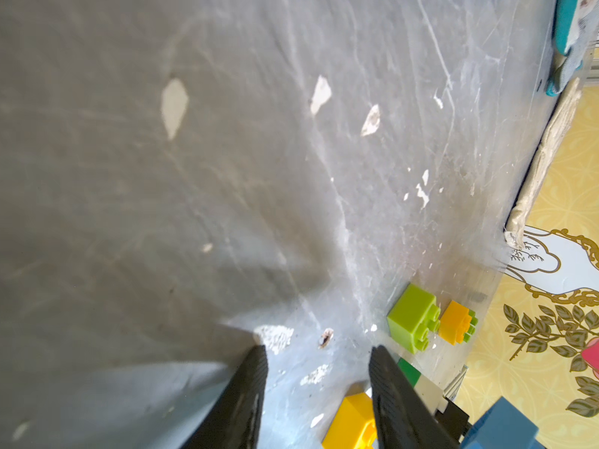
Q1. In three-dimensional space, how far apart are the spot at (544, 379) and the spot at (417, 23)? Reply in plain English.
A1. Around 79.0 cm.

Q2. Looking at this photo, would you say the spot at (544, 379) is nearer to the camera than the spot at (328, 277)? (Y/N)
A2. N

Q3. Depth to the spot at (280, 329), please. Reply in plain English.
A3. 10.1 cm.

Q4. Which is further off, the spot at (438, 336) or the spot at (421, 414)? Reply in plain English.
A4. The spot at (438, 336), I'd say.

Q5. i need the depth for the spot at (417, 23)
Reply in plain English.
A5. It's 9.6 cm away.

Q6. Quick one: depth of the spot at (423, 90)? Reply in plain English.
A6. Estimated at 11.4 cm.

